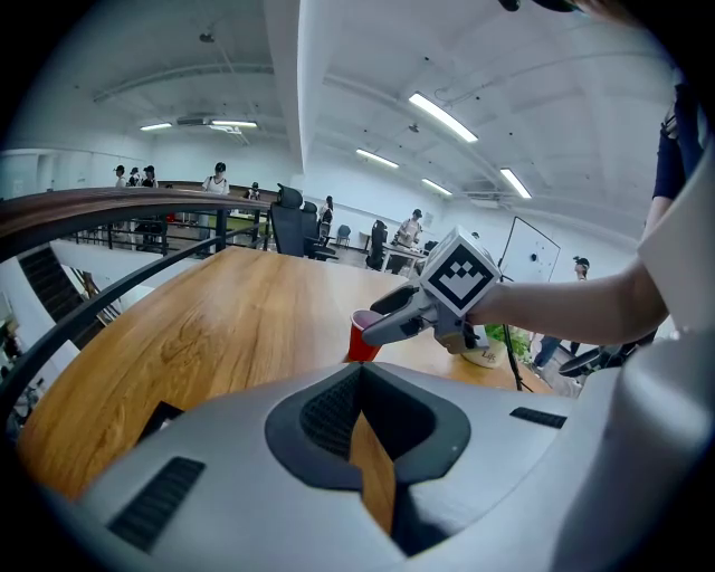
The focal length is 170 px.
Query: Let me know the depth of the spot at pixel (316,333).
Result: About 0.33 m from the camera.
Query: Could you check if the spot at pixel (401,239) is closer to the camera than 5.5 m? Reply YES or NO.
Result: YES
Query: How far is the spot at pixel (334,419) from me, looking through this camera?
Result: It's roughly 0.07 m from the lens.
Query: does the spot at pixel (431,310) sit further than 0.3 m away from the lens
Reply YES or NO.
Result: NO
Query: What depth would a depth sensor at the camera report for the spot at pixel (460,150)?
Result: 2.94 m, roughly.
